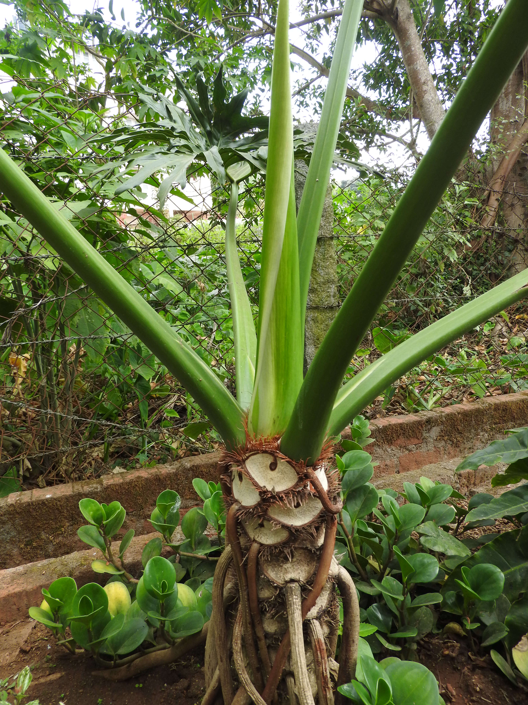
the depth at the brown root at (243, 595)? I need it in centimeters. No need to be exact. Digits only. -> 49
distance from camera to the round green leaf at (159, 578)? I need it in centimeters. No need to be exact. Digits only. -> 60
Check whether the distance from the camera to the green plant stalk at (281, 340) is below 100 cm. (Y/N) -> Y
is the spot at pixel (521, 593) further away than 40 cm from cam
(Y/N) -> Y
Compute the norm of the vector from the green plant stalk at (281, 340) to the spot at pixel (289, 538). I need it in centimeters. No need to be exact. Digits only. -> 20
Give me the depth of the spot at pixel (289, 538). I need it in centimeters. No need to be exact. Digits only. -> 48
